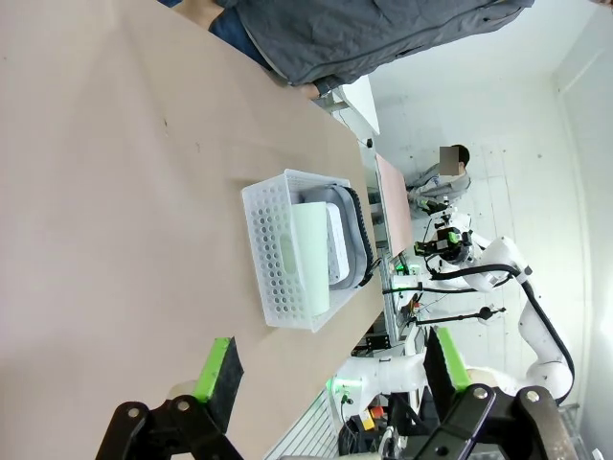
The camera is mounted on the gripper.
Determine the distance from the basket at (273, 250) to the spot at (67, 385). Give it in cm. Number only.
30.5
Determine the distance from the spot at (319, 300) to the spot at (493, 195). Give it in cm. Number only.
330.2
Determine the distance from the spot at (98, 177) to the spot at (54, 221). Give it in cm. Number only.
6.0
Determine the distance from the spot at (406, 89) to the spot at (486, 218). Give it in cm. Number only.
160.3
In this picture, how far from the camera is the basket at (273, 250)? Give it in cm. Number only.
45.8
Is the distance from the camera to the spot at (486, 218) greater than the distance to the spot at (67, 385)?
Yes.
